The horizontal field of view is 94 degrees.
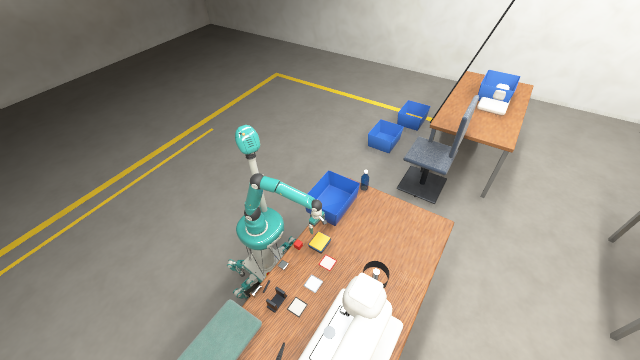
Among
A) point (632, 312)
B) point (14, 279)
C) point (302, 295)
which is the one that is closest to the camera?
point (302, 295)

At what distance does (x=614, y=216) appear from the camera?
3341 mm

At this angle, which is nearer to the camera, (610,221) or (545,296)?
(545,296)

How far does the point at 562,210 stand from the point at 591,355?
62.03 inches

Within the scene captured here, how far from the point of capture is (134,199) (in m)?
3.720

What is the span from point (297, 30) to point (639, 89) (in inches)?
236.21

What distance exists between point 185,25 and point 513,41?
23.764 feet

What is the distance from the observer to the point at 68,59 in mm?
5871

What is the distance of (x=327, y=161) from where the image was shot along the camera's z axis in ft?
13.496

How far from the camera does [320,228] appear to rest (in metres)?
2.305

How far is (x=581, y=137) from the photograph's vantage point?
4.325m

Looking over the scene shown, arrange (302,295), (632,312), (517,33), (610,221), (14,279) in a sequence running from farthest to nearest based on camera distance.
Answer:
(517,33) > (610,221) > (14,279) > (632,312) > (302,295)

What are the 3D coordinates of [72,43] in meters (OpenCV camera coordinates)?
(-4.779, -2.636, 5.831)

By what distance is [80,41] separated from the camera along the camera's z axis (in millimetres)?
5925

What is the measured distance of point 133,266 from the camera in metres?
3.071

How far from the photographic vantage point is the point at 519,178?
3.789m

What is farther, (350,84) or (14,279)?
(350,84)

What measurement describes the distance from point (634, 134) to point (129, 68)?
8914mm

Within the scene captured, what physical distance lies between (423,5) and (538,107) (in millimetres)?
2533

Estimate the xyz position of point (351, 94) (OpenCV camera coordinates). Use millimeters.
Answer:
(556, -1510, 5333)

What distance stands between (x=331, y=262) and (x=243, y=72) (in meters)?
5.084

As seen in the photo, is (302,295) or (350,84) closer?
(302,295)

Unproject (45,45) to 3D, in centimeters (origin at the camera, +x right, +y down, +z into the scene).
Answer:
(-501.0, -245.5, 551.1)
